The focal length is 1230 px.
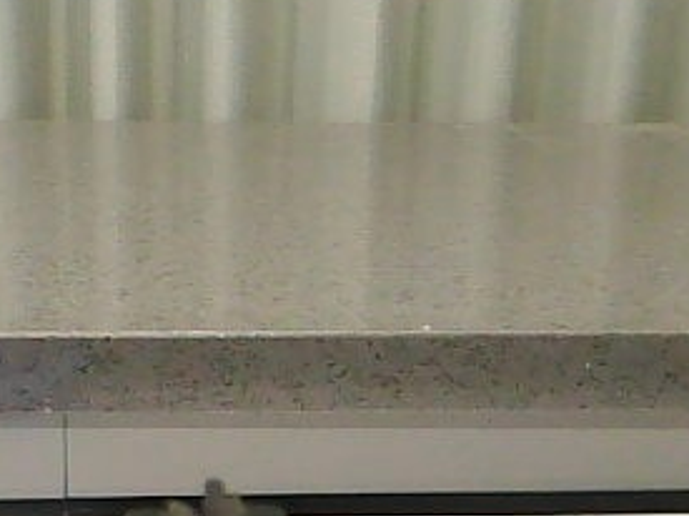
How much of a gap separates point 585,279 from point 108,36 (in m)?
0.559

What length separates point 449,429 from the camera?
0.597 m

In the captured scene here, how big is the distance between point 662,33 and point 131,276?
2.154ft

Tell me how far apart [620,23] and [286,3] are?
28.4 centimetres

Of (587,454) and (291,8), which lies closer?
(587,454)

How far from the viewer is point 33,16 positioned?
1.078 metres

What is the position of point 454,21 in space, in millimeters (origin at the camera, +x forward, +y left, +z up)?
(1102, -94, 206)

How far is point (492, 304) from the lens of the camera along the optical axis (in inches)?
24.69

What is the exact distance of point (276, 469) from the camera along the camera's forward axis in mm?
590

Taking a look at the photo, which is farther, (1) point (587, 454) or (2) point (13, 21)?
(2) point (13, 21)

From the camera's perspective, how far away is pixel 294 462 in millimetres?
590

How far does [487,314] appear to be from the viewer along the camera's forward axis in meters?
0.609

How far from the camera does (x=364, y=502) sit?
60.2 cm

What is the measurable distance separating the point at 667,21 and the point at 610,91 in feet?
0.263

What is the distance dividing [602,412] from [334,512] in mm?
137

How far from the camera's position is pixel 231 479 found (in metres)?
0.588

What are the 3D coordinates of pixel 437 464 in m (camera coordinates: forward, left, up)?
(0.603, -0.045, -0.100)

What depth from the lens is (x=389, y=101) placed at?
3.684 ft

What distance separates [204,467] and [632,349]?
209 millimetres

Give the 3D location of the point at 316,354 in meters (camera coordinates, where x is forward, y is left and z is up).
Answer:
(0.573, 0.013, -0.045)
